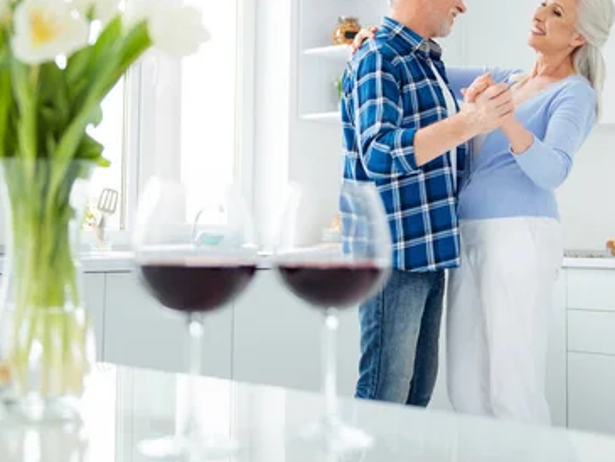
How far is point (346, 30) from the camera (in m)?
4.46
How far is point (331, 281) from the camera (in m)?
0.77
